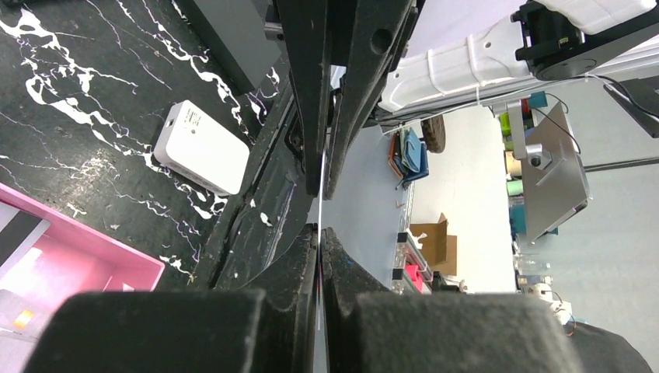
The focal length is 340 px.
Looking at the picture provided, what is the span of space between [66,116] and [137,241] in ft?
0.40

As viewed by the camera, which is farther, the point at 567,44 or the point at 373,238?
the point at 373,238

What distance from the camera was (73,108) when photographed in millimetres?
282

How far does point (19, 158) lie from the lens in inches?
9.77

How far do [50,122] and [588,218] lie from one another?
3.01 m

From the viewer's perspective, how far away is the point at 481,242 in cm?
235.8

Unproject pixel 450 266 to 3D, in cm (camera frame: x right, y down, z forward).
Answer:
(86.4, 52.5, 227.9)

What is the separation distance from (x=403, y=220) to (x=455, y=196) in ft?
6.08

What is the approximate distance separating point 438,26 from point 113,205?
700 millimetres

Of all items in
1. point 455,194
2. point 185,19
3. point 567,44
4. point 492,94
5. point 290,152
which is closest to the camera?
point 567,44

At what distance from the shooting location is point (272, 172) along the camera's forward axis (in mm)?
499

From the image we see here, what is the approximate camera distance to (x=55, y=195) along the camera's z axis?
0.868ft

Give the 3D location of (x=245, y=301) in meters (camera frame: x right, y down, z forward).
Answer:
(-0.008, 0.011, 0.033)

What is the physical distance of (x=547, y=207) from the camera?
815 millimetres

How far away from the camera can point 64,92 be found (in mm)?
278

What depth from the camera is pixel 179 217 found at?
1.175ft

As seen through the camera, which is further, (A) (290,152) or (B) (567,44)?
(A) (290,152)
